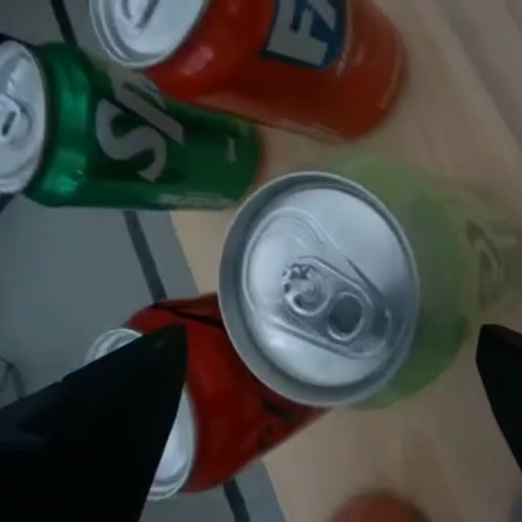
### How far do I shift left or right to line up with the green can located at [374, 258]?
7 mm right

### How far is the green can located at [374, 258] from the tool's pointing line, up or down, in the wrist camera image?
22 mm up

